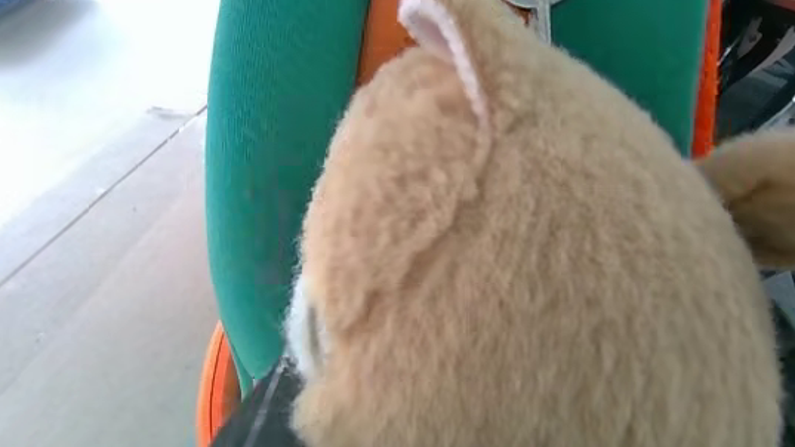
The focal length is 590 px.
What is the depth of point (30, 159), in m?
0.338
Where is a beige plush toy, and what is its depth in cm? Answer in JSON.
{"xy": [555, 350], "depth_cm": 5.7}
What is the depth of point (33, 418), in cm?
22.7
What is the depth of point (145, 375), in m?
0.256
